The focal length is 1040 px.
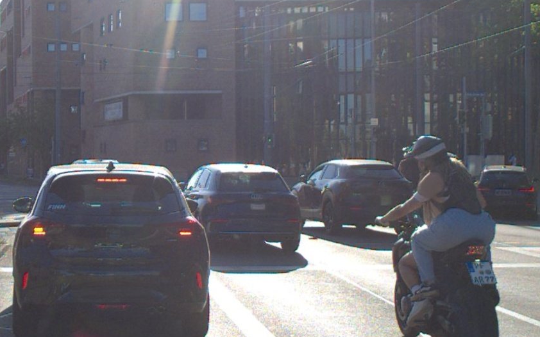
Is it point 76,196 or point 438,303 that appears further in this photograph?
point 76,196

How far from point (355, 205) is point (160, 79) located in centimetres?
5778

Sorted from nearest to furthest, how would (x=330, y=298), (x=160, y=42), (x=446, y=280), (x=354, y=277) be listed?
(x=446, y=280), (x=330, y=298), (x=354, y=277), (x=160, y=42)

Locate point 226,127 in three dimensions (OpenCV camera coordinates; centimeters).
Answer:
(-325, -296, 7810)

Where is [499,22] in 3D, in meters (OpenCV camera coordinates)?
(13.41, -8.21, 62.91)

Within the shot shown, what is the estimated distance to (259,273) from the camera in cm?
1428

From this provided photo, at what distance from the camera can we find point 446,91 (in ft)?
253

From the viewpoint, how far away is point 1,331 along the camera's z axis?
347 inches

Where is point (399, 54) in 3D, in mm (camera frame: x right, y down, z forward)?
(9258, -7868, 76464)

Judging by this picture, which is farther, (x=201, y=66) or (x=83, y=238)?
(x=201, y=66)

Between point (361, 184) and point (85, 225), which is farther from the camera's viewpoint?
point (361, 184)

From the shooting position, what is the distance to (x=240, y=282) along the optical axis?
42.4 ft

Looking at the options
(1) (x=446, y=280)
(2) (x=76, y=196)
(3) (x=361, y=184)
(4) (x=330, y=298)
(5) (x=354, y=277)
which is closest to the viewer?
(1) (x=446, y=280)

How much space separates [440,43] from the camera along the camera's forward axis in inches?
3027

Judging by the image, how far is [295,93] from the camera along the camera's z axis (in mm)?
77034

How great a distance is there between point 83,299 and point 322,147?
226ft

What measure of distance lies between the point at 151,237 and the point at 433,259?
7.36 ft

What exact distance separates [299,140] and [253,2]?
429 inches

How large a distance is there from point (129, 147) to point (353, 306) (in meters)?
68.3

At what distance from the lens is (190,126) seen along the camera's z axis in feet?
255

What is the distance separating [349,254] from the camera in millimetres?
17399

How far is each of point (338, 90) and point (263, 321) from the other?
67118mm

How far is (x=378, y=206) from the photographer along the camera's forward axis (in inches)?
842
